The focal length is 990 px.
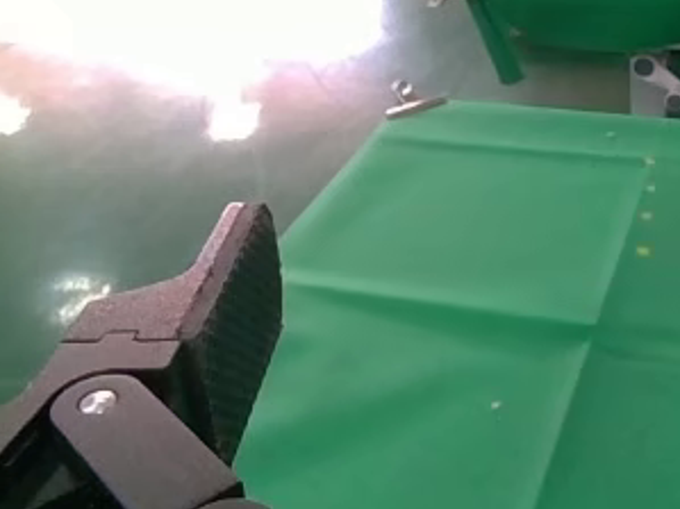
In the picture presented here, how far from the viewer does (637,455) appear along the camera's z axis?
0.687 metres

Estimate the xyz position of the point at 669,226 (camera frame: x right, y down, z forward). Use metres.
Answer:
(0.300, -0.025, 0.867)

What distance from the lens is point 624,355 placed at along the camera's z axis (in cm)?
75.8

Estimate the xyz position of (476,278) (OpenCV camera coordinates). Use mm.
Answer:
(119, 20, 848)

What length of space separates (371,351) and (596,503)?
22.0 centimetres

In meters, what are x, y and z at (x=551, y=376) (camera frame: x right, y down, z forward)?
(0.163, 0.094, 0.753)

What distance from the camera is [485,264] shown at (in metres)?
0.860

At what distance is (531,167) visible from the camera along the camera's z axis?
0.967 m

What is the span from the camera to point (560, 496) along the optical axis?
26.42 inches

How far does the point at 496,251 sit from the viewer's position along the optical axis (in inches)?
34.36

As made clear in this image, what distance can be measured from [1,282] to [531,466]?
1.224 m

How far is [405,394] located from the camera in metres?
0.760

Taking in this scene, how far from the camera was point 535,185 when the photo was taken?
0.943 meters

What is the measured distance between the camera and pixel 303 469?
28.28 inches
